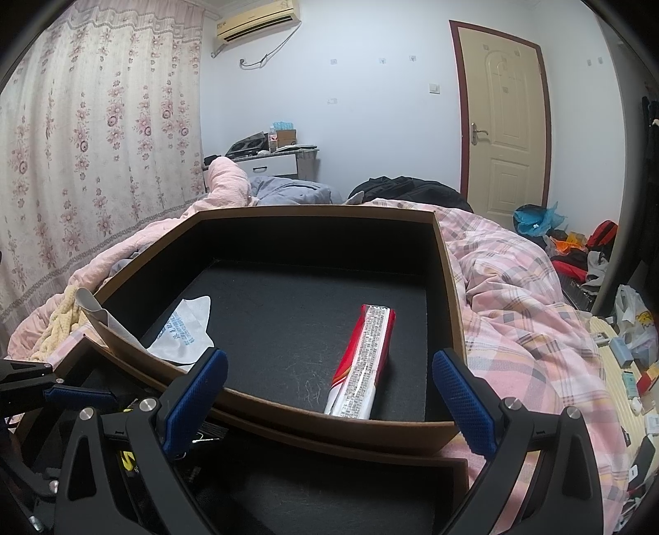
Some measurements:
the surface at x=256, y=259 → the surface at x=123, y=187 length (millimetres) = 1485
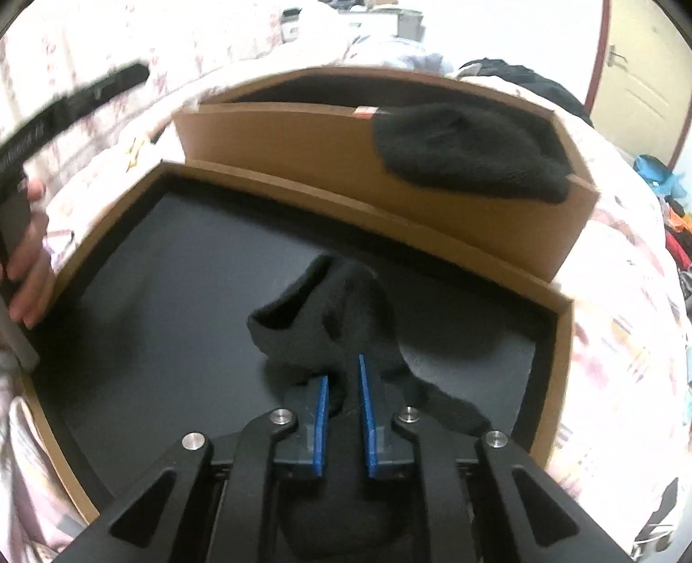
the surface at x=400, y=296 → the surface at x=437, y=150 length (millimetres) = 78
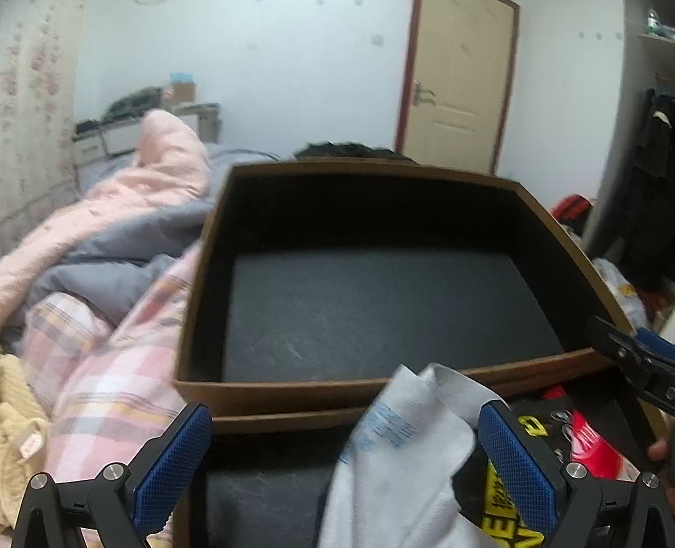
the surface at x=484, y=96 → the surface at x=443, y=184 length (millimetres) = 2312
